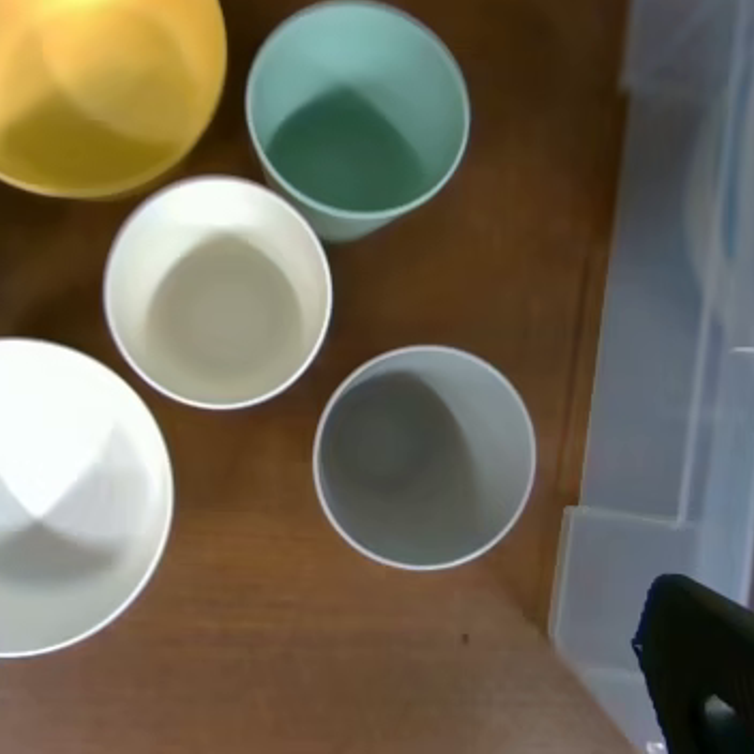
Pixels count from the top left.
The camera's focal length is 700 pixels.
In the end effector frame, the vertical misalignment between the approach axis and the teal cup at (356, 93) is 0.048 m up.
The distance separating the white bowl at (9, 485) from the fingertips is 0.247 m.
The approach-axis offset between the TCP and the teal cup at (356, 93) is 0.245 m.
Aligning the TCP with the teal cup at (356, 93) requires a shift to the right.
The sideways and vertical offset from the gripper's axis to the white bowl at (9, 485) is 0.135 m left and 0.106 m down.
